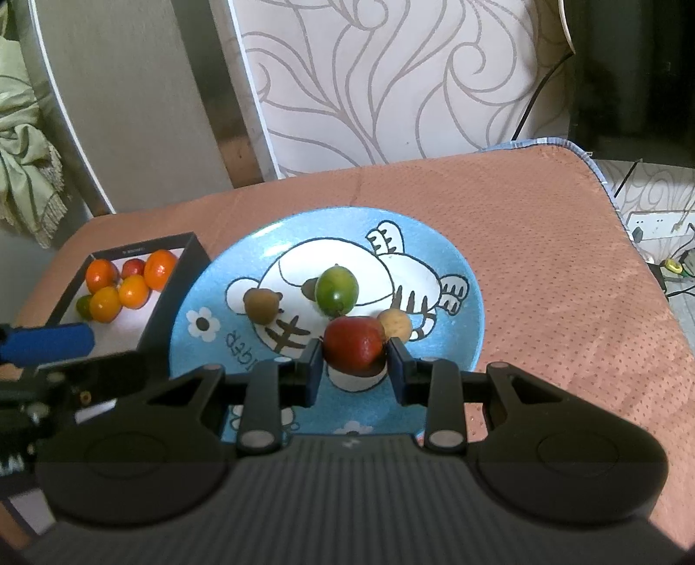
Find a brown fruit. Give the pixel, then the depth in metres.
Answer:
(261,307), 0.219 metres

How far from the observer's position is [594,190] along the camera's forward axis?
1.029 feet

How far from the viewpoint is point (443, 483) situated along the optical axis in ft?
0.142

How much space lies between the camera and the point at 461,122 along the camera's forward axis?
0.443 metres

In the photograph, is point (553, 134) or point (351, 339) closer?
point (351, 339)

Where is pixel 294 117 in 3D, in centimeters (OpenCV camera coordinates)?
(-8.8, -22.7, 44.7)

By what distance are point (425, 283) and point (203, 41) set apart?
390mm

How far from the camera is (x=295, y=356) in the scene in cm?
20.7

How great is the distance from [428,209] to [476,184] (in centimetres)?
7.4

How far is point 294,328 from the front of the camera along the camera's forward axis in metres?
0.223

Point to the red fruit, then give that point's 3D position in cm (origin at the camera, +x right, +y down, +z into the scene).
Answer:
[353,346], at (0.0, 3.3, 13.5)

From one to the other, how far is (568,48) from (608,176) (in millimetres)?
275

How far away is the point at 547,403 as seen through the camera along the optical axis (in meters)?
0.061

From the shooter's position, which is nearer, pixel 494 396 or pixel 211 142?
pixel 494 396

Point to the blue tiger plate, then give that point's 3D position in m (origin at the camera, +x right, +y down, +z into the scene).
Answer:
[461, 330], at (0.064, 0.037, 0.180)

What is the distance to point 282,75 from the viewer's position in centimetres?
39.9

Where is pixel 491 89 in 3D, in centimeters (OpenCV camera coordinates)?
(21.0, -26.8, 39.9)

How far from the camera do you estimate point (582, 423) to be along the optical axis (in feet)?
0.167

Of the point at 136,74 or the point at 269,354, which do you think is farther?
the point at 136,74

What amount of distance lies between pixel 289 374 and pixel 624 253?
1.006 feet

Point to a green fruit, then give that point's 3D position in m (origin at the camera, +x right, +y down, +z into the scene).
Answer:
(337, 290), at (-0.010, 0.015, 0.213)

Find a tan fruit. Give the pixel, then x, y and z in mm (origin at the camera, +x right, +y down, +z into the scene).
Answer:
[395,326], at (26, 35, 190)

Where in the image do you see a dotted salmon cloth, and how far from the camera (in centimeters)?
(543, 244), 24.9 centimeters
